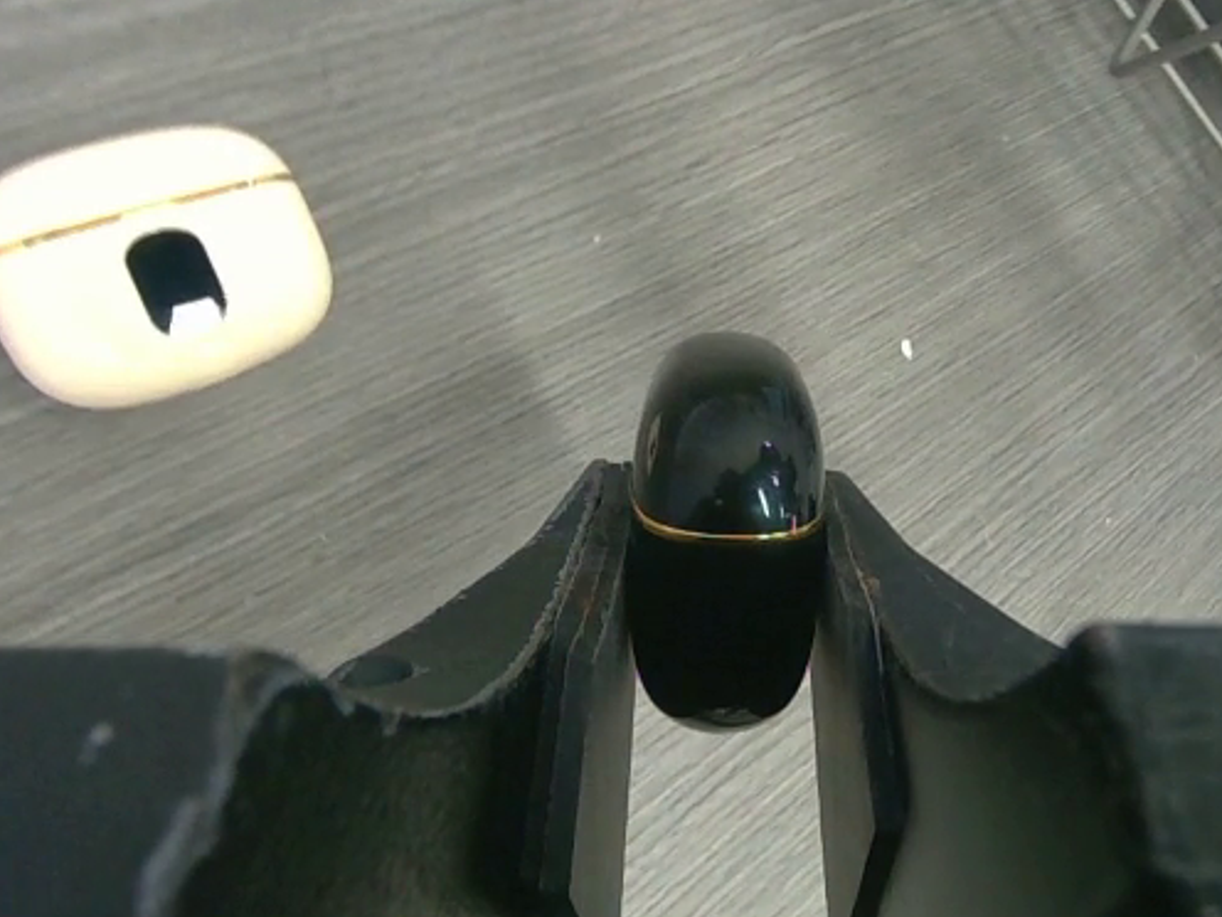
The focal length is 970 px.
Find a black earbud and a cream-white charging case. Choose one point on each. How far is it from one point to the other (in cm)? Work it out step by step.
Black earbud: pixel (728, 462), depth ~ 11.3 cm
Cream-white charging case: pixel (146, 264), depth ~ 16.0 cm
Difference across the image ~ 10.2 cm
Depth difference = 16.0 - 11.3 = 4.7 cm
Total distance = sqrt(difference across the image**2 + depth difference**2) = sqrt(10.2**2 + 4.7**2) = 11.2 cm
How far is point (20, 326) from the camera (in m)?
0.154
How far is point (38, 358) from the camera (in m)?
0.155
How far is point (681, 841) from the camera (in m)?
0.223
